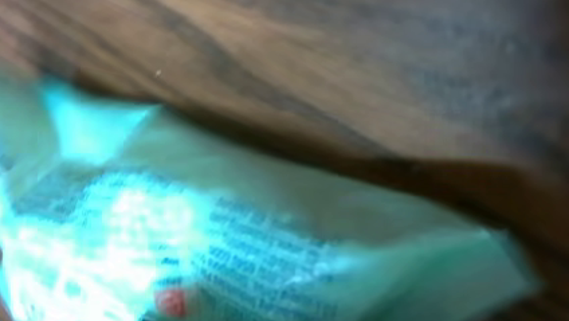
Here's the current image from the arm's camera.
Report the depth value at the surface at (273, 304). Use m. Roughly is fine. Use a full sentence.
The surface at (273, 304) sits 0.07 metres from the camera.

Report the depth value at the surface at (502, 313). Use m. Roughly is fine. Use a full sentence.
The surface at (502, 313) sits 0.08 metres from the camera.

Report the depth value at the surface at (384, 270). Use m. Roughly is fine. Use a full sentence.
The surface at (384, 270) sits 0.07 metres from the camera.

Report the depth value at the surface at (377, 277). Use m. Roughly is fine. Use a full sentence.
The surface at (377, 277) sits 0.07 metres from the camera.

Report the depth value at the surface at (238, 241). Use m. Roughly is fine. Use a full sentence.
The surface at (238, 241) sits 0.08 metres from the camera.

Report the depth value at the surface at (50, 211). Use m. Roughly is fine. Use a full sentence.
The surface at (50, 211) sits 0.10 metres from the camera.

